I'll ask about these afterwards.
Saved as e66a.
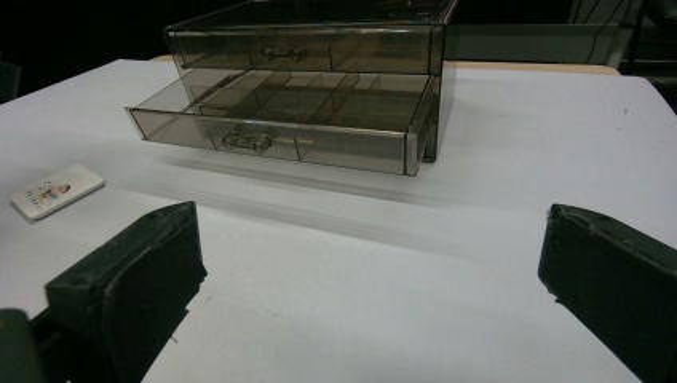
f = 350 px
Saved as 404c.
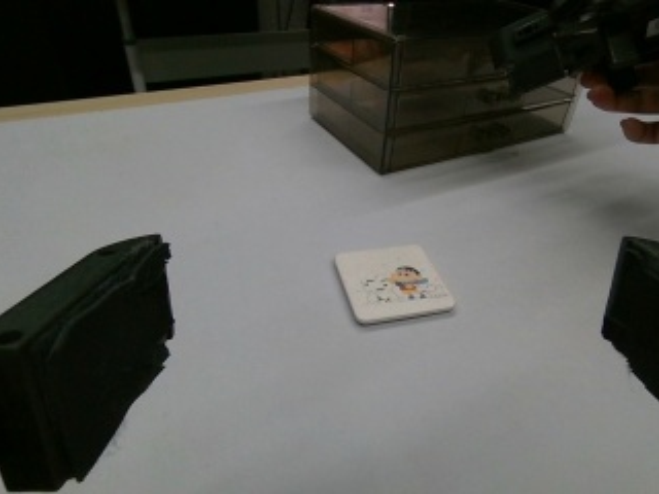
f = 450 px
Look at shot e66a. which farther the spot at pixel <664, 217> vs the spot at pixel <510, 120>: the spot at pixel <510, 120>
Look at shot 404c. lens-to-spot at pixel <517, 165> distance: 390 millimetres
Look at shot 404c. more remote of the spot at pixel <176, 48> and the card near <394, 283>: the spot at pixel <176, 48>
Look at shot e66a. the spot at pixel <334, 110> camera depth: 277 millimetres
